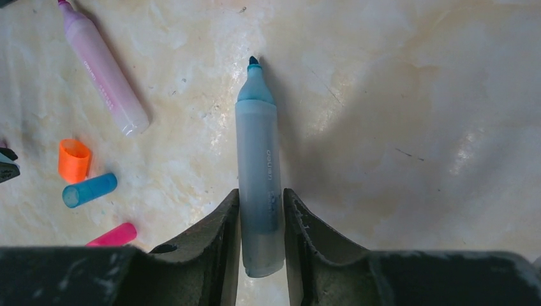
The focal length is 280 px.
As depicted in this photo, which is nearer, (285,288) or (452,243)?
(452,243)

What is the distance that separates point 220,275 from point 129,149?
0.522 ft

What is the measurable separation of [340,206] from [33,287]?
128mm

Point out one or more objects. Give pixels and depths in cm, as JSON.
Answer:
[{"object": "uncapped pink pen", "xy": [103, 71], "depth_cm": 17.6}, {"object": "uncapped light blue pen", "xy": [258, 127], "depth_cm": 12.4}]

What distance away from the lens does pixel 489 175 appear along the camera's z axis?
0.110 metres

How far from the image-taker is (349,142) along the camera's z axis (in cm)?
13.1

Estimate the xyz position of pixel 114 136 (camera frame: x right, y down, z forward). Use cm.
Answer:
(-11.9, -1.4, 20.8)

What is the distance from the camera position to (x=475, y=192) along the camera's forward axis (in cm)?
11.3

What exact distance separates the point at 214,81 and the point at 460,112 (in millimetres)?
120

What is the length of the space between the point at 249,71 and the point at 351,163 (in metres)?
0.066

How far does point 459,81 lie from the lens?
10.6 cm

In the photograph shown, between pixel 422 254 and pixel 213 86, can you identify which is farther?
pixel 213 86

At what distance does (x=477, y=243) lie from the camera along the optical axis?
0.118 meters

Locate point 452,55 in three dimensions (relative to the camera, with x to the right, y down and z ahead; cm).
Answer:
(7.0, -3.8, 10.4)

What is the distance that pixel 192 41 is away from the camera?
0.154m

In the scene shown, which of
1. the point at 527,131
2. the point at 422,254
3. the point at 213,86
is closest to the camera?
the point at 422,254

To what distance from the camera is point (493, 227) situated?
0.114 meters

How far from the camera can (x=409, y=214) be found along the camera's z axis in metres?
0.128
